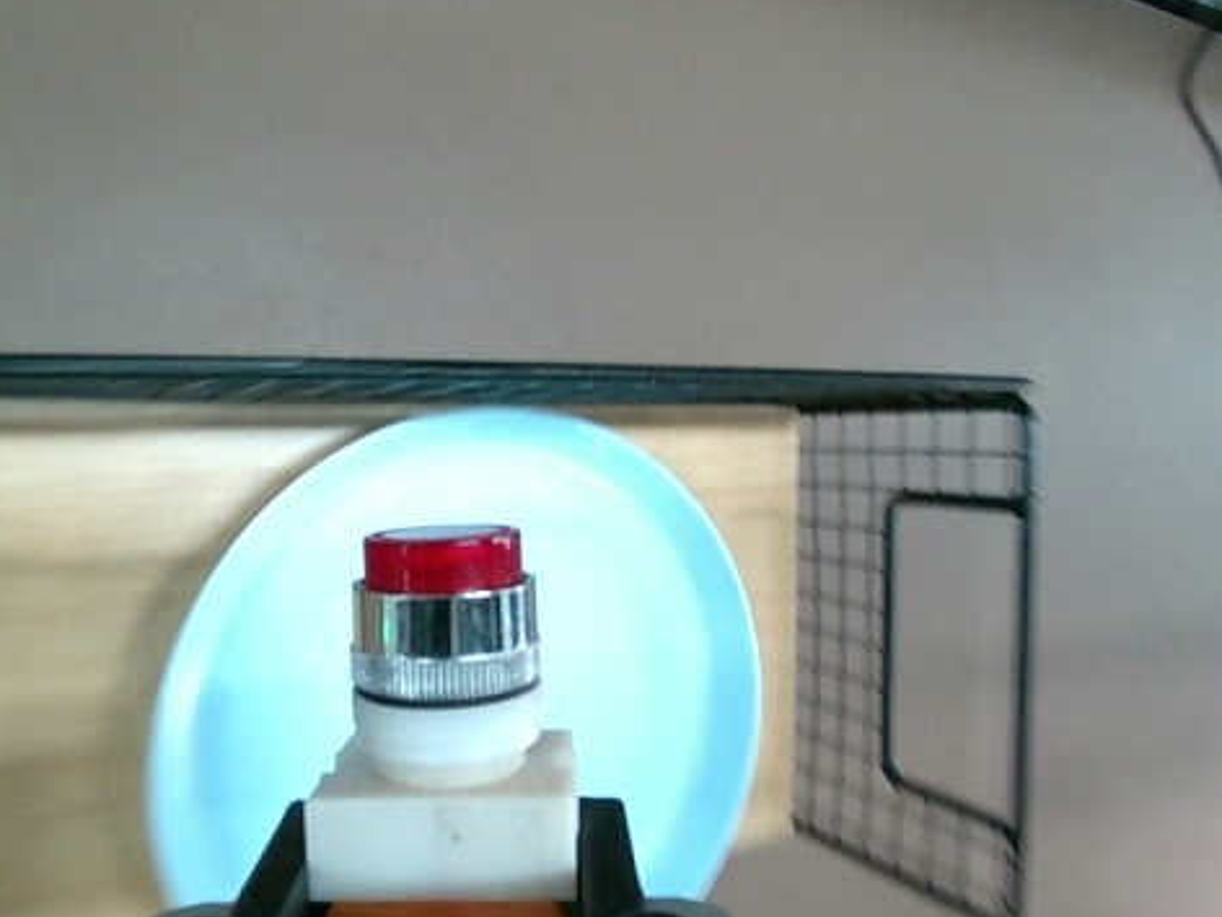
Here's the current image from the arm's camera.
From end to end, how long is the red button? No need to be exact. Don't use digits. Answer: two centimetres
